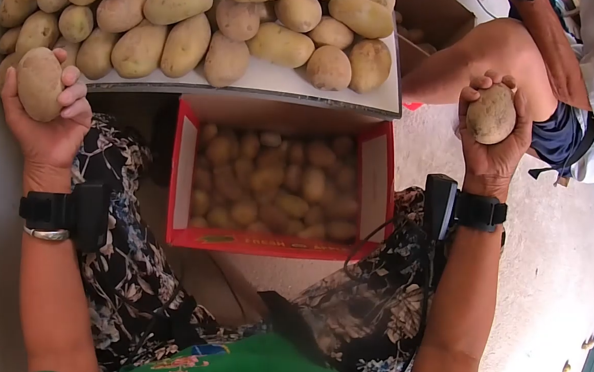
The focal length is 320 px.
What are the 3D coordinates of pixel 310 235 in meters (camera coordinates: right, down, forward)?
(0.028, 0.101, 0.641)

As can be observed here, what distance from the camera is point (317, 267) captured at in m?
0.757

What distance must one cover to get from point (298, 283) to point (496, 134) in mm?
598

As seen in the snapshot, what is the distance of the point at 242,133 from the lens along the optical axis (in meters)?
0.680

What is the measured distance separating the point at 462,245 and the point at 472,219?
0.030 meters

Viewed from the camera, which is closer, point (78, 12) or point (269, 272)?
point (78, 12)

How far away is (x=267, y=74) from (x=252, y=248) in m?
0.281

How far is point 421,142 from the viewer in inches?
34.07

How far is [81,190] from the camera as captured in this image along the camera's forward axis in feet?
0.799

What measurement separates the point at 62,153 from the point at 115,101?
46.5 centimetres

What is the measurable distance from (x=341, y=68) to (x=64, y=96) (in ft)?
0.969

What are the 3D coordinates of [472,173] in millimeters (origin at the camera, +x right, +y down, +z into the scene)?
(192, -17, 305)

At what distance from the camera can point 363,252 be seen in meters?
0.484

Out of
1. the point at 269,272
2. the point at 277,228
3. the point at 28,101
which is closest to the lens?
the point at 28,101

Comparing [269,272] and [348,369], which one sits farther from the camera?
[269,272]

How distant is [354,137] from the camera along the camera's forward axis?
0.700m

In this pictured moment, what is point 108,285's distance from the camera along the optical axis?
29.3 cm

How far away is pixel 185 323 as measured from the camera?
1.136 ft

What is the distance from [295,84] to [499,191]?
27.2cm

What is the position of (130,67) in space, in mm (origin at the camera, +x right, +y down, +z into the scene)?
(-189, -146, 315)

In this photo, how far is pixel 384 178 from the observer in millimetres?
573

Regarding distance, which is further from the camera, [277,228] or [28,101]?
[277,228]

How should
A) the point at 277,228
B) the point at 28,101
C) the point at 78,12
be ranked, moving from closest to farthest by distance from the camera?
the point at 28,101, the point at 78,12, the point at 277,228
